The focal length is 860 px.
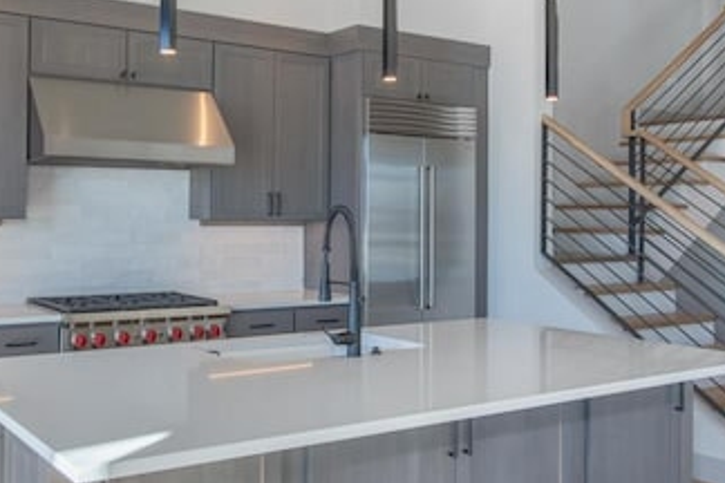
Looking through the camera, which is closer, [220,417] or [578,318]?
[220,417]

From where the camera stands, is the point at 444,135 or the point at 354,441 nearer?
the point at 354,441

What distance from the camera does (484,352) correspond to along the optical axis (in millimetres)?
3111

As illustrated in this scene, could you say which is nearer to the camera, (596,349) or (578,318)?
(596,349)

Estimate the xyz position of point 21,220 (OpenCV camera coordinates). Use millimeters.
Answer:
(-1877, -116, 4635)

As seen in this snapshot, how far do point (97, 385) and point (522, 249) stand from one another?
3.95 metres

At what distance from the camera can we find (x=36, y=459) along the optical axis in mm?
2012

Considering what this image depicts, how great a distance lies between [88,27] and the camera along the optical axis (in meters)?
4.61

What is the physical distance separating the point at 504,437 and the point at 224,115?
3.05 m

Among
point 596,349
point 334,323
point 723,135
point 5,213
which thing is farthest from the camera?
point 723,135

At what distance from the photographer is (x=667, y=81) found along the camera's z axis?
24.5 feet

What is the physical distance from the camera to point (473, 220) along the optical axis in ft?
19.3

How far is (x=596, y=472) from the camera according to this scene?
300cm

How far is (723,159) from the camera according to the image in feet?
22.3

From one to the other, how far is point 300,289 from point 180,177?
1.14m

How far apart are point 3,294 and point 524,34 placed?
147 inches

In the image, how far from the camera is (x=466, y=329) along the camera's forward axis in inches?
143

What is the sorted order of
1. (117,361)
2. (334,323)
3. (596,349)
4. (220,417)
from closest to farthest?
(220,417)
(117,361)
(596,349)
(334,323)

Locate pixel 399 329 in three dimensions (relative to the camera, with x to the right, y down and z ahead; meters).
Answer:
(0.15, 0.36, 3.59)

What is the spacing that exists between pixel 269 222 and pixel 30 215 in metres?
1.51

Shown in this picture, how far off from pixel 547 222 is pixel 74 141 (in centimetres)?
310

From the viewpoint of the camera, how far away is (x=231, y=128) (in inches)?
204

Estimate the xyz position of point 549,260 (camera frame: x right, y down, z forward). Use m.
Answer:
(1.21, 0.12, 5.73)
